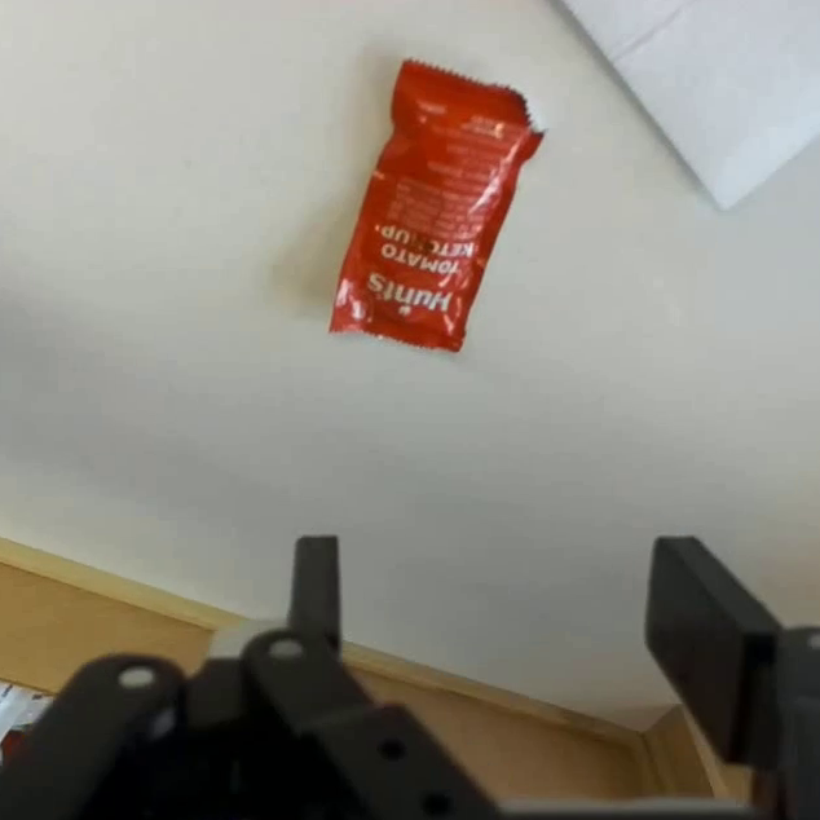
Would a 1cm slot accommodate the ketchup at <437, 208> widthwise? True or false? false
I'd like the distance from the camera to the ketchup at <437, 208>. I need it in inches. 8.7in
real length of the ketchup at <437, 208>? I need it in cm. 6.4cm
